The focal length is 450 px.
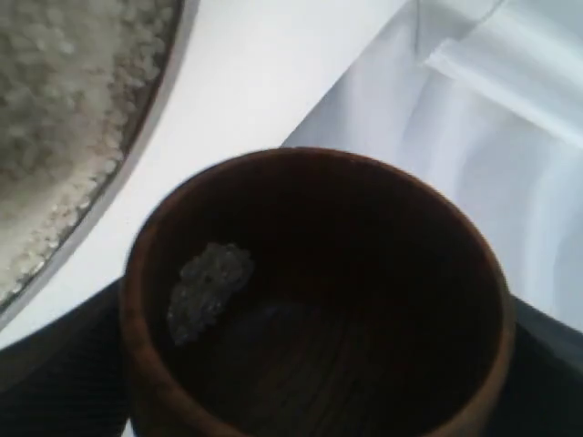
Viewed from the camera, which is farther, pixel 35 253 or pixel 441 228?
pixel 35 253

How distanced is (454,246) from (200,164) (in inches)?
8.10

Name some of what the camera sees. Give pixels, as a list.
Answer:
- small reddish-brown wooden cup (314, 310)

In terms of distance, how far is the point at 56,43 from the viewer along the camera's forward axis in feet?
0.330

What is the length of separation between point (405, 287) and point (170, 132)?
154 mm

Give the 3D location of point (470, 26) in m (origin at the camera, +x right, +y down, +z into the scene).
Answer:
(0.286, -0.276, 0.722)

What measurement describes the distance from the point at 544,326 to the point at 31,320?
23.1cm

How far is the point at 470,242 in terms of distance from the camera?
0.098 meters

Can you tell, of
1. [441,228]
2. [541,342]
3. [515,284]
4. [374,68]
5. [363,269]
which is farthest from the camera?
[374,68]

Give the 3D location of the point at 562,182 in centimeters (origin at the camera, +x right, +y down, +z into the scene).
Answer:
(40.6, -2.6, 67.8)

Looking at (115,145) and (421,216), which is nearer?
(421,216)

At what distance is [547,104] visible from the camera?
69.3 centimetres

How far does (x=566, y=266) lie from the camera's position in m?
0.637

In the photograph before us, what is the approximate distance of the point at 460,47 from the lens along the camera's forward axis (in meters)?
0.727

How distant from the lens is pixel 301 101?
0.378m

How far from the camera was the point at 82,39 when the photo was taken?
0.106 m

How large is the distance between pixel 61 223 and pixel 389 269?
0.323ft

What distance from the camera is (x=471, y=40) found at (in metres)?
0.738
